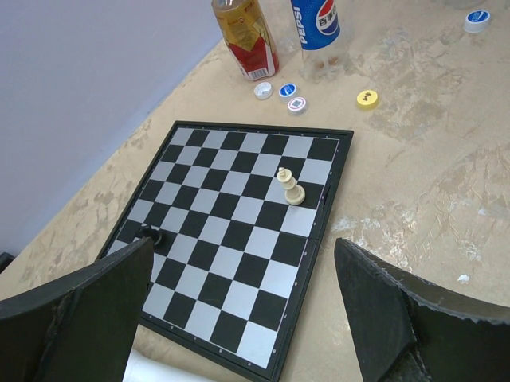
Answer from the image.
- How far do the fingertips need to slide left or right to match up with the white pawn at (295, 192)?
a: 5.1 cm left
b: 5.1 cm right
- b: 5.1 cm right
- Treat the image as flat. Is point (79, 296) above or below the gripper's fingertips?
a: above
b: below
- b: below
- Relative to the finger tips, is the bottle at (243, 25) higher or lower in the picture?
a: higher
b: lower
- a: higher
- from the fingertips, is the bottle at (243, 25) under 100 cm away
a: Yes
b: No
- a: Yes
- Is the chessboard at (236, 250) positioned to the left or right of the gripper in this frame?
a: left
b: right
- a: left
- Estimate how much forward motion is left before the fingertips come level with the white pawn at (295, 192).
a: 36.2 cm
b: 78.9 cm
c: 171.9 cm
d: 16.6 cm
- d: 16.6 cm
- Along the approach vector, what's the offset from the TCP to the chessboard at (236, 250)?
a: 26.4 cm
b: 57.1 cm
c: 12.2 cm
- c: 12.2 cm
